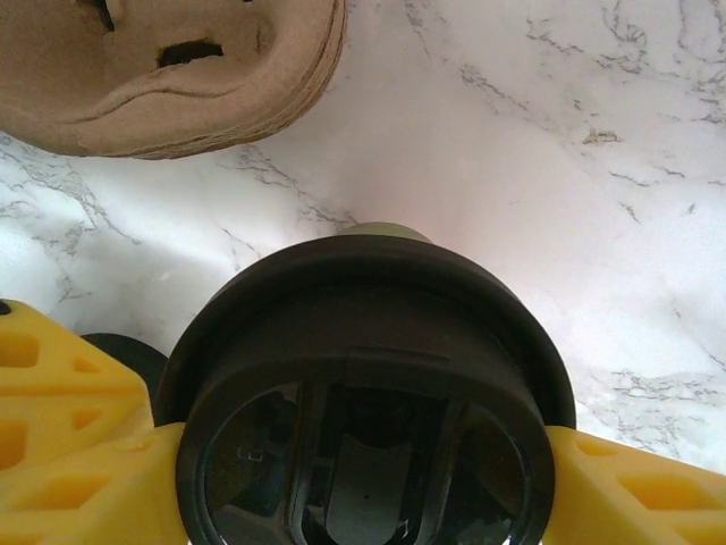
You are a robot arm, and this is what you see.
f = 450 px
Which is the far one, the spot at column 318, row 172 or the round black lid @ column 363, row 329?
the spot at column 318, row 172

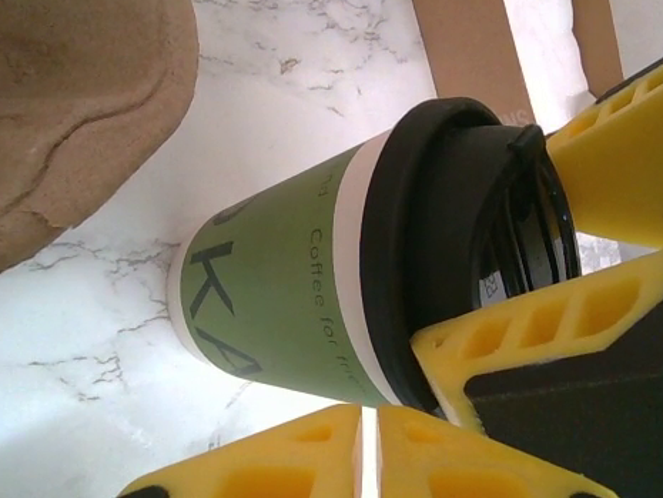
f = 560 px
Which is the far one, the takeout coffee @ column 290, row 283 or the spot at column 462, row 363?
the takeout coffee @ column 290, row 283

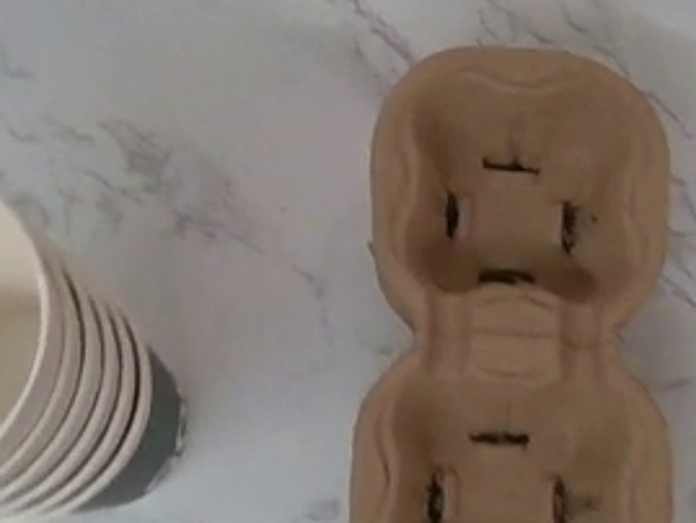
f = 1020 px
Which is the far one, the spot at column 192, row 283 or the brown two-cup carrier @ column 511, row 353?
the spot at column 192, row 283

